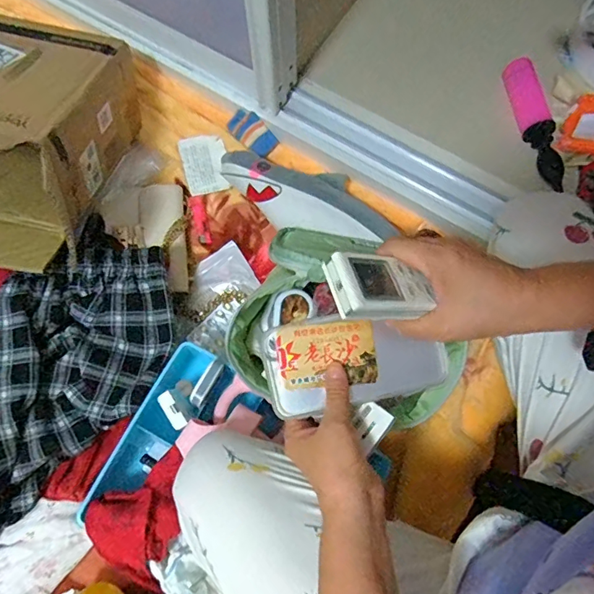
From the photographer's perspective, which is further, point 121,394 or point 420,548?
point 121,394

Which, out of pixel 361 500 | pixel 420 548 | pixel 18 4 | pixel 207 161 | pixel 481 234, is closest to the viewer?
pixel 361 500

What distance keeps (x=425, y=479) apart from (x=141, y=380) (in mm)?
389

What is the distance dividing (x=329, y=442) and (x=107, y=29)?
32.96 inches

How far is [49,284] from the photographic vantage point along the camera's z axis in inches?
23.61

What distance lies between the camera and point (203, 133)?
79.6cm

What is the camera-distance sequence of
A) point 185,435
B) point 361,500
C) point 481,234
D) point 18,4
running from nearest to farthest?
1. point 361,500
2. point 185,435
3. point 481,234
4. point 18,4

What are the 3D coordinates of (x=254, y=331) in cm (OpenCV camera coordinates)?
(-5.4, 4.4, 59.7)

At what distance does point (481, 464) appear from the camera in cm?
63.8

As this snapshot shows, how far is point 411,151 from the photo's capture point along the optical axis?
72.9cm

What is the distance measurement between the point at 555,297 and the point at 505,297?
3.2cm

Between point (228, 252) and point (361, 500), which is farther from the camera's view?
point (228, 252)

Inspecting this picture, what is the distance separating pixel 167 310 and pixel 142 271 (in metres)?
0.064

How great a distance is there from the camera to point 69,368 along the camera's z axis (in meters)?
0.583

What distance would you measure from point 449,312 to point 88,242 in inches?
19.80

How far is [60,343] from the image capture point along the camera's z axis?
58.8 cm

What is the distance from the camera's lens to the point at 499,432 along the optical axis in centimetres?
66.7

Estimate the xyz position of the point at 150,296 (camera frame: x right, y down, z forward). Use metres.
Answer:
(-0.196, -0.001, 0.622)

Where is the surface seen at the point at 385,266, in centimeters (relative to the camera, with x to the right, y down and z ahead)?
(6.5, -2.2, 34.2)

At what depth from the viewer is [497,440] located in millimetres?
663

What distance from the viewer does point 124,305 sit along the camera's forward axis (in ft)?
2.013

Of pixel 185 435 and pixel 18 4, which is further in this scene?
pixel 18 4

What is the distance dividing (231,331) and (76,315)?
22.2 centimetres
